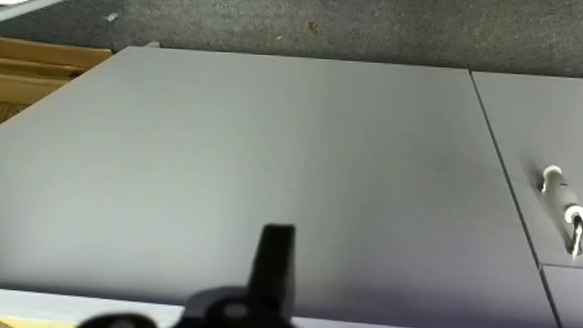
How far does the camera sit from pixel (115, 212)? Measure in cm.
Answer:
About 56 cm
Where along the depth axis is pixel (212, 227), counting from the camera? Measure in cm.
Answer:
About 54 cm
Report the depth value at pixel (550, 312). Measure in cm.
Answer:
About 45 cm
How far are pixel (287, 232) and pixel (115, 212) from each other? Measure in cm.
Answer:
About 44 cm
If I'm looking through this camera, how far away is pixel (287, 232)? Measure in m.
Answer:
About 0.15 m
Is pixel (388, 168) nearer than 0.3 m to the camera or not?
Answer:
No
